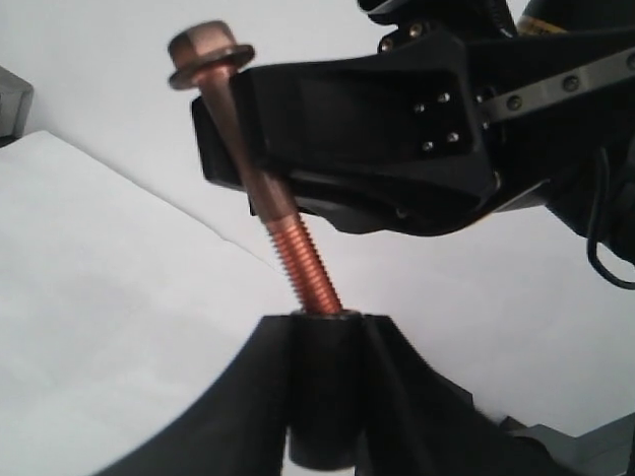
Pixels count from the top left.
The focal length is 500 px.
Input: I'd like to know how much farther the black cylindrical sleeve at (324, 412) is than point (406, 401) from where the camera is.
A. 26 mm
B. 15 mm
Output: A
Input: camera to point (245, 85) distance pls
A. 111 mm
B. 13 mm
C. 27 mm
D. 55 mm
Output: A
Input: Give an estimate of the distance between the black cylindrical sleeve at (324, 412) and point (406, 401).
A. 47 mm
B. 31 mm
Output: B
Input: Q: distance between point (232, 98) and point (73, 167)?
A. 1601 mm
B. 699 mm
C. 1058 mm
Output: B
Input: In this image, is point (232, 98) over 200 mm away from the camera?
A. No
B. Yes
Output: A
